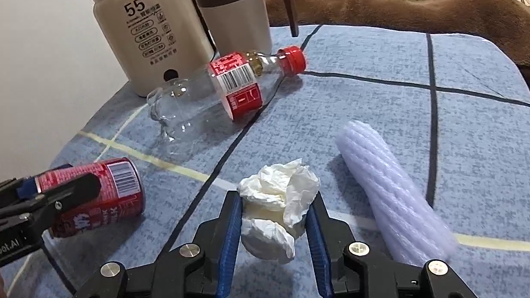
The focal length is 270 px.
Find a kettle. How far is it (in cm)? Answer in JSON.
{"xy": [148, 17], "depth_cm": 28.0}
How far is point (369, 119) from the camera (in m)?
0.219
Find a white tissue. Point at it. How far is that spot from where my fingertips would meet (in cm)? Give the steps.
Where the fingertips would meet: at (273, 207), depth: about 12.9 cm
White tissue: at (278, 197), depth: about 10.6 cm
Forward = object depth - fingertip depth = 10.6 - 12.9 = -2.3 cm
Right of the fingertips: about 0.2 cm
Down from the fingertips: about -1.1 cm
Straight-line distance = sqrt(forward^2 + right^2 + down^2) = sqrt((-2.3)^2 + 0.2^2 + (-1.1)^2) = 2.6 cm
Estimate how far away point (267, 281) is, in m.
0.144
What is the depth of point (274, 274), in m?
0.146
